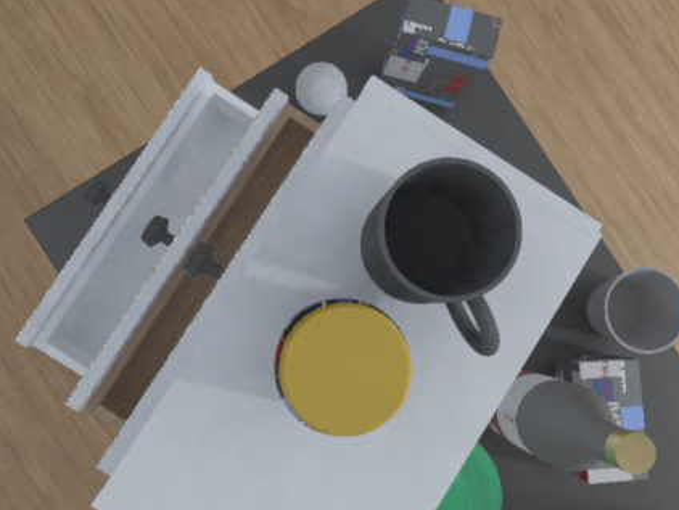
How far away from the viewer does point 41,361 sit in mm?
1423

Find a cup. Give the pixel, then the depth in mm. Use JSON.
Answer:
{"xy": [641, 309], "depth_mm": 832}

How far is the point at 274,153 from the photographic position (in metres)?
0.624

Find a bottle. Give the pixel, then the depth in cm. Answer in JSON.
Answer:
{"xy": [568, 427], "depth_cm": 59.4}

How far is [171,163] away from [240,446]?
0.317 metres

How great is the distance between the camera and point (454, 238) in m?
0.464

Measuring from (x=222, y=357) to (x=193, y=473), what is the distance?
0.073 m

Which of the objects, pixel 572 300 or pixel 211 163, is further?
pixel 572 300

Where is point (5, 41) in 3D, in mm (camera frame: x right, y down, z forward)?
(-673, -431, 1465)

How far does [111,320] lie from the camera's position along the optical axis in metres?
0.697

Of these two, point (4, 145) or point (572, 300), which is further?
point (4, 145)

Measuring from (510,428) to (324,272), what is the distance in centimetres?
32.7

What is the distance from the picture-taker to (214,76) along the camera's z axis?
1.491 m

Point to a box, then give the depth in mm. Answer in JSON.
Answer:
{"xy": [440, 50], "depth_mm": 688}

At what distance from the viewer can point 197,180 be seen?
2.339ft

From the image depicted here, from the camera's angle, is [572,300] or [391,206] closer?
[391,206]

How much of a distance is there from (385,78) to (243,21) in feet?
2.632

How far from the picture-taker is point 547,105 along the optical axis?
1.539m

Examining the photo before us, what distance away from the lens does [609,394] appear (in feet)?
2.485

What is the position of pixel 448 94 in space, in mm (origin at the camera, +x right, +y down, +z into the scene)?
(119, -176, 798)

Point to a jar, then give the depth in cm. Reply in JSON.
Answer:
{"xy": [343, 367], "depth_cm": 34.8}
